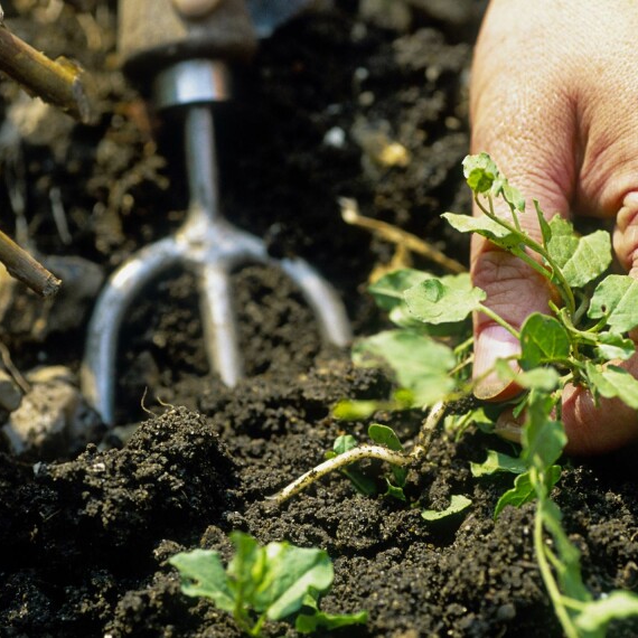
Operator: Is the small stone located at (x=52, y=416) small enough across to fit a 3.5 cm opening? Format: JSON
Robot: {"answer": true}
Operator: From where this photo was taken, how far away is the green sprout in dirt located at (x=263, y=583) in cm? Format: JSON
Robot: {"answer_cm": 27.3}
Operator: what is distance of the small stone located at (x=52, y=416) to the camera
[cm] Format: JSON
Robot: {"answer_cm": 36.4}
Operator: What's the distance to the curved metal prong located at (x=114, y=320) from the camera position in cm? Format: JSON
Robot: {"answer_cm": 40.8}
Operator: How long do you think the green sprout in dirt located at (x=263, y=583) is in cm? Format: JSON
Robot: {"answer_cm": 4.5}
